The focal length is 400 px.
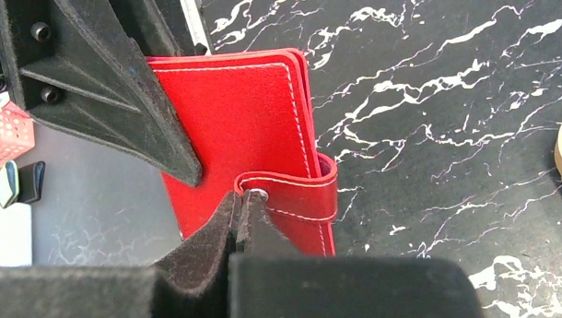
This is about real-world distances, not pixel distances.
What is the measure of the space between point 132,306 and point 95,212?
2.131 ft

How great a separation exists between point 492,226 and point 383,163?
0.117 meters

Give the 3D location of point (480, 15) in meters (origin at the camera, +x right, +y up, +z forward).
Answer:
(0.212, 0.153, 0.429)

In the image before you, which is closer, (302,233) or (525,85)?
(302,233)

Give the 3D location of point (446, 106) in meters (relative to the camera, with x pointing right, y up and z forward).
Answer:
(0.170, 0.054, 0.417)

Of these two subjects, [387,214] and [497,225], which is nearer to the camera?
[497,225]

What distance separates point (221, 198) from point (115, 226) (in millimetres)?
485

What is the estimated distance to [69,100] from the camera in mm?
164

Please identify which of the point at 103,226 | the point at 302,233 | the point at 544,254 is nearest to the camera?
the point at 302,233

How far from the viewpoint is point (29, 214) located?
69.2cm

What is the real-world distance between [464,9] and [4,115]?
0.755 m

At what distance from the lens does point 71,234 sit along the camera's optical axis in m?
0.629

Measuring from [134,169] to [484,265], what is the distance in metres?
0.479

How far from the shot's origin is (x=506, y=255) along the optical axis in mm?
357

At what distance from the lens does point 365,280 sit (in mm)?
33

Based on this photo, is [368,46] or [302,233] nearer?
[302,233]

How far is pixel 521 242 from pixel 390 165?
13.5 cm

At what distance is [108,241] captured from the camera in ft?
1.919

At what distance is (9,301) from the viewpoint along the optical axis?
0.101 feet

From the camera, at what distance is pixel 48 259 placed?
0.640 m

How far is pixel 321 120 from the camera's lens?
18.83 inches

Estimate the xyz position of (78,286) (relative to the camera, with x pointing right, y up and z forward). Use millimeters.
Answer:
(-16, -10, 32)

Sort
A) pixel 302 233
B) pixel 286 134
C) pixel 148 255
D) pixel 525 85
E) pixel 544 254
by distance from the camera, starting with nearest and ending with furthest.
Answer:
1. pixel 286 134
2. pixel 302 233
3. pixel 544 254
4. pixel 525 85
5. pixel 148 255
